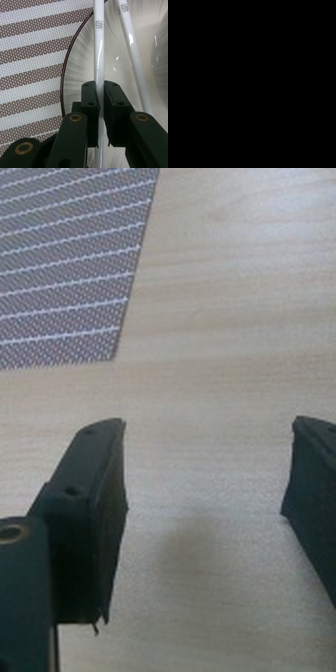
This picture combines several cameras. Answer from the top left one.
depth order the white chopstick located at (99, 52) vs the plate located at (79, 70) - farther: The plate
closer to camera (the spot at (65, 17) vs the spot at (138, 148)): The spot at (138, 148)
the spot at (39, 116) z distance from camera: 13.5 centimeters
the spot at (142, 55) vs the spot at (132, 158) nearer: The spot at (132, 158)
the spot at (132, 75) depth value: 13.7 centimeters
